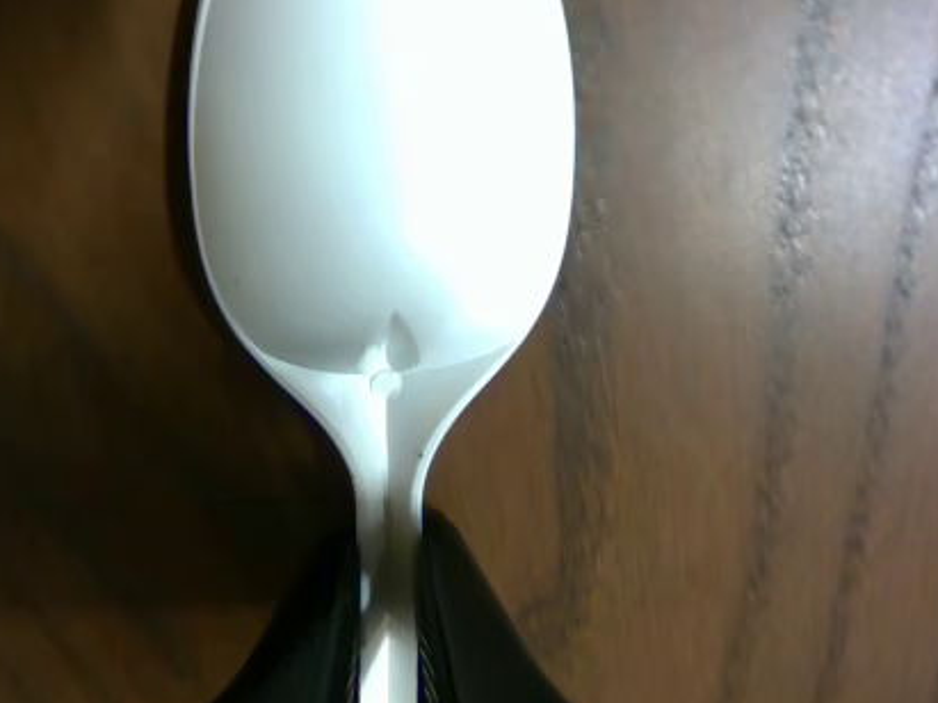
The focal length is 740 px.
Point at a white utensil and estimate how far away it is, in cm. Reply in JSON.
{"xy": [384, 87], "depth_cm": 6.6}
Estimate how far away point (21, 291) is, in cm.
8.1
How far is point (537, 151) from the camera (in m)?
0.070
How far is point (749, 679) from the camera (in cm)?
10.4
